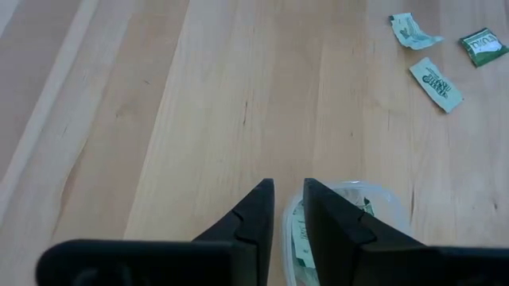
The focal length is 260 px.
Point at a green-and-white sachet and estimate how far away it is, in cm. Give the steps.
Pixel: (442, 91)
Edge pixels: (416, 63), (456, 106)
Apparent span = √((456 - 416)² + (106 - 63)²) = 59 px
Physical span ≈ 6.1 cm
Distance from the camera = focal length · physical span / apparent span = 260 · 6.1 / 59 = 26.9 cm
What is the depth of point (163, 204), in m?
0.20
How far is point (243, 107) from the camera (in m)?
0.23
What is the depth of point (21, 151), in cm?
19.0
